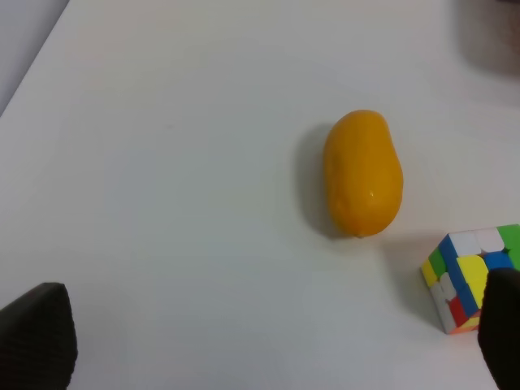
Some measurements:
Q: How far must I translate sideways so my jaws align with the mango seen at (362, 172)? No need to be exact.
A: My estimate is 55 millimeters right.
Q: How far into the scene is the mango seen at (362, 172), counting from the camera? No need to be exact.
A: I'd estimate 278 millimeters.
